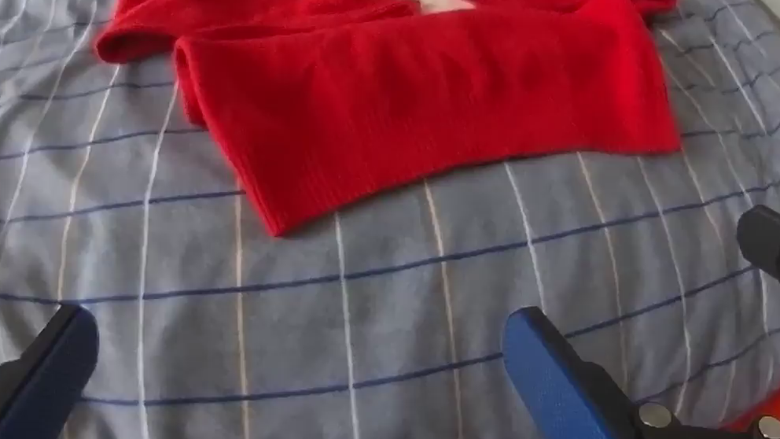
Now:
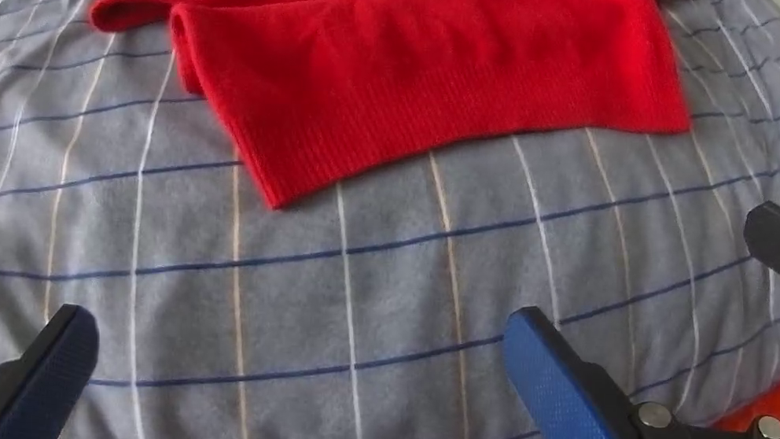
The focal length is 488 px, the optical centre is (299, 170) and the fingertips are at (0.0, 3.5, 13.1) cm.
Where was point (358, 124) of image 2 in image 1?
[355, 154]
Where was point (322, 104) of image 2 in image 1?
[321, 134]
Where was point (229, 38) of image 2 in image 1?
[230, 71]
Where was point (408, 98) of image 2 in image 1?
[404, 128]
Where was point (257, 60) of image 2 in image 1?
[258, 92]
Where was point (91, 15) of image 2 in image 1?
[96, 46]
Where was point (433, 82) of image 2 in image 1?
[428, 111]
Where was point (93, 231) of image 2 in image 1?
[102, 258]
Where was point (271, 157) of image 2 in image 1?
[272, 187]
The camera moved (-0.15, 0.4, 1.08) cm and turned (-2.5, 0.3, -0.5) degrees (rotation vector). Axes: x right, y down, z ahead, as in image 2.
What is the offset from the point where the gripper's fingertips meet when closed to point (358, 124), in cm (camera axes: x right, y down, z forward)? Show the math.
In image 1: (355, 154)
Lens distortion: small
Without the rotation = (355, 154) rotated by (2.5, -0.3, 0.5) degrees = (353, 133)
Disparity in y = 133 - 124 = 9 px, too small to triangulate
Depth by eye: about 24.8 cm
Right of the camera = (x - centre x) * depth / focal length = (358 - 299) * 24.8 / 488 = 3.0 cm
Down from the camera = (y - centre y) * depth / focal length = (124 - 170) * 24.8 / 488 = -2.3 cm
Offset = (right, down, depth) - fingertips = (3.0, -2.3, 24.8) - (0.0, 3.5, 13.1) = (3.0, -5.8, 11.7) cm
Would closing now pinch that exact spot? no
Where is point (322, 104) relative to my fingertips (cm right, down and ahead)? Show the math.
In image 1: (321, 134)
Lens distortion: small
Without the rotation = (321, 134) rotated by (2.5, -0.3, 0.5) degrees = (319, 113)
Disparity in y = 113 - 104 = 9 px, too small to triangulate
Depth by eye: about 25.2 cm
Right of the camera = (x - centre x) * depth / focal length = (322 - 299) * 25.2 / 488 = 1.2 cm
Down from the camera = (y - centre y) * depth / focal length = (104 - 170) * 25.2 / 488 = -3.4 cm
Offset = (right, down, depth) - fingertips = (1.2, -3.4, 25.2) - (0.0, 3.5, 13.1) = (1.2, -6.9, 12.1) cm
Would closing now pinch that exact spot? no
